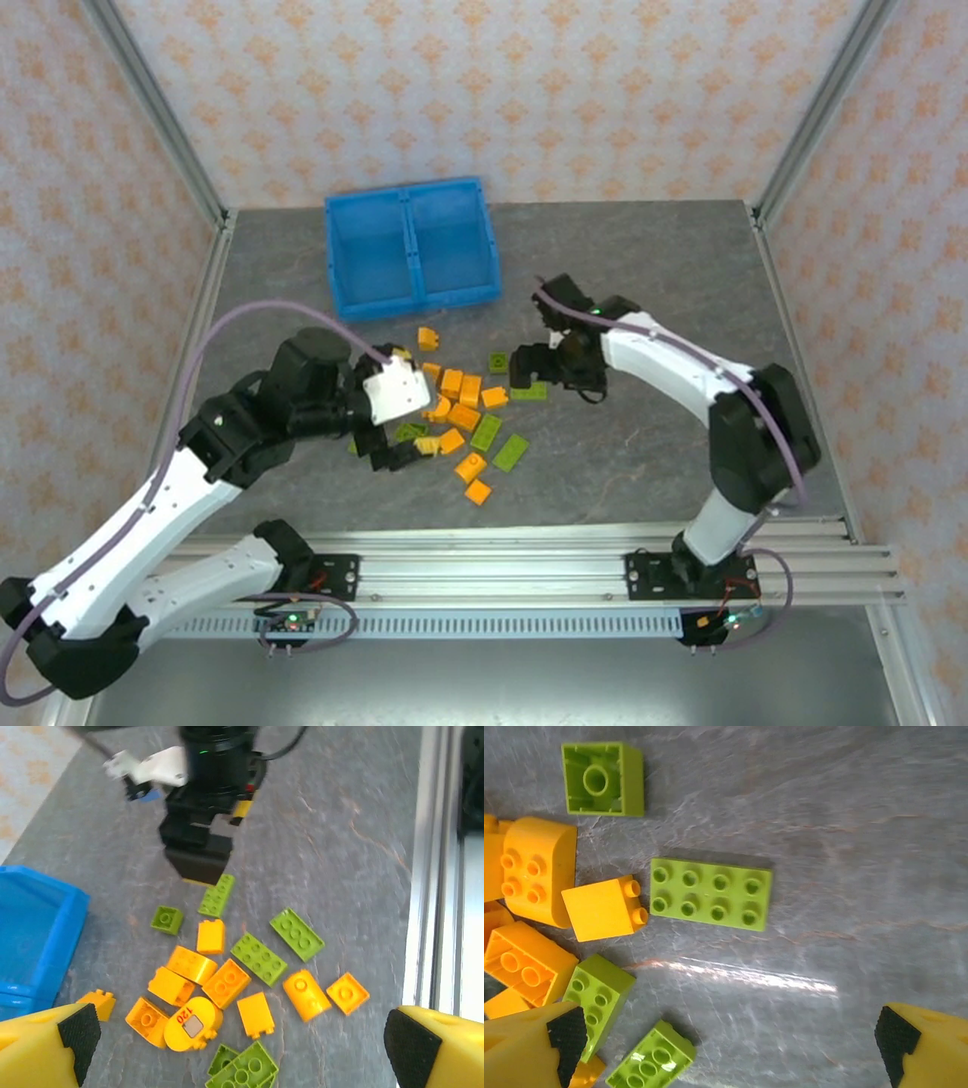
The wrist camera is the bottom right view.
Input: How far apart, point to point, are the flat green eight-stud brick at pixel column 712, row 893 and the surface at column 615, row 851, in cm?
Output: 6.4 cm
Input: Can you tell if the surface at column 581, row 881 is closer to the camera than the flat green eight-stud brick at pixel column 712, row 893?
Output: no
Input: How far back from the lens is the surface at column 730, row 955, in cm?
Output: 17.0 cm
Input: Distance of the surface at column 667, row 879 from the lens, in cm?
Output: 15.2 cm
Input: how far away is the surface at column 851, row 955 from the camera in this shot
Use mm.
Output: 155 mm
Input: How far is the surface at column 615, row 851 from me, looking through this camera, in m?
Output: 0.169 m
